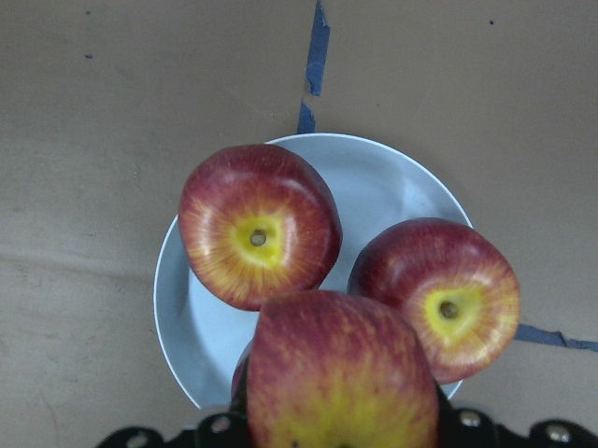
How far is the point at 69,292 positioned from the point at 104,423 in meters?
0.08

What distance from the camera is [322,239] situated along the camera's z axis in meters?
0.18

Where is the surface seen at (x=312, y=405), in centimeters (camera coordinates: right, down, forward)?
(0.3, 4.7, 11.4)

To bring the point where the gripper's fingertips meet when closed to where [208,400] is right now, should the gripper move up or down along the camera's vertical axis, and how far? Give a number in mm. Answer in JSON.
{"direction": "down", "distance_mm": 40}

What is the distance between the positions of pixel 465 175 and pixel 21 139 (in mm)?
253

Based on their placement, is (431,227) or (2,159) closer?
(431,227)

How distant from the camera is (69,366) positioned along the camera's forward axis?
0.853 ft

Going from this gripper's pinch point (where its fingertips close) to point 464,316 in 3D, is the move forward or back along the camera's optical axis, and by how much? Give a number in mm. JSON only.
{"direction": "forward", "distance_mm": 24}

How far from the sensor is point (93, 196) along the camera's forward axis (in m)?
0.25

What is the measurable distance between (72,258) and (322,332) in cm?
19.0

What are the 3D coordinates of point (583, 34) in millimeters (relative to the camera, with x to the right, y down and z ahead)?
(156, -106, 237)

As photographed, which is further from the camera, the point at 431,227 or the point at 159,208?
the point at 159,208

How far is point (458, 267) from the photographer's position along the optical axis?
0.598ft

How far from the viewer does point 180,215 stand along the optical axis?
185 millimetres

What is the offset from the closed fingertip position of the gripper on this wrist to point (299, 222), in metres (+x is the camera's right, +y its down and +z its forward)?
(-0.013, -0.059, 0.018)

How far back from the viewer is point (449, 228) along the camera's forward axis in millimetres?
194

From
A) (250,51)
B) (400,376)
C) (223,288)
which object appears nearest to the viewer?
(400,376)

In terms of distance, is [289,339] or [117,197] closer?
[289,339]

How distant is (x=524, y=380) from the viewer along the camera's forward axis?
10.26 inches

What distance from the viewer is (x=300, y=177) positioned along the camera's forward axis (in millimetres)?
181

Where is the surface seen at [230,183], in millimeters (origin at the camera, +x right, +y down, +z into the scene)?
(-28, -17, 176)

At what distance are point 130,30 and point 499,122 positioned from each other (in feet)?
0.69

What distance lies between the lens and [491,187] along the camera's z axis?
248 millimetres

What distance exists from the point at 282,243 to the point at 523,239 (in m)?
0.15

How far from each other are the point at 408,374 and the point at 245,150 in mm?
114

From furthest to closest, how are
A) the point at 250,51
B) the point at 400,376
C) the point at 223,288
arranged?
the point at 250,51
the point at 223,288
the point at 400,376

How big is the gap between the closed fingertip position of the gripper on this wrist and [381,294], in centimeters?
4.6
